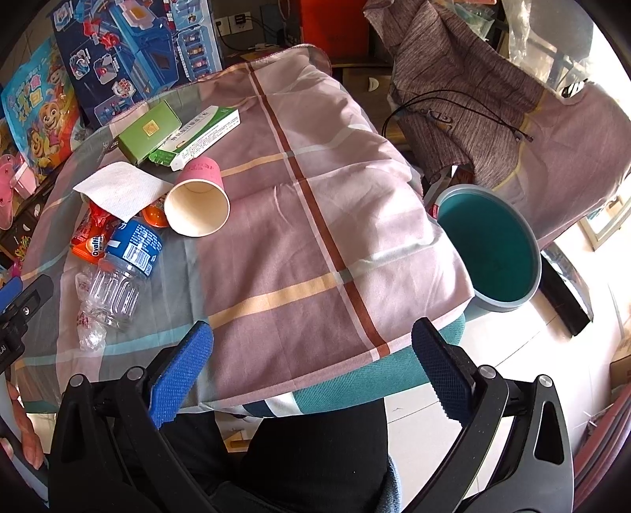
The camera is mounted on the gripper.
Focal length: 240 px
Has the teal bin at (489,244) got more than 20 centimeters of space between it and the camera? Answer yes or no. Yes
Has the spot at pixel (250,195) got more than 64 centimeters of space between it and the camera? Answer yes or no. No
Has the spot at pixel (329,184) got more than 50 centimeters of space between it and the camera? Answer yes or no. No
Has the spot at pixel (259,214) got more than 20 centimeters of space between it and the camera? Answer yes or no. Yes
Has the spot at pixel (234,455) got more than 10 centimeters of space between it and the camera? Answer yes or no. Yes
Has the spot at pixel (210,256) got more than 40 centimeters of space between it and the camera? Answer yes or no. No
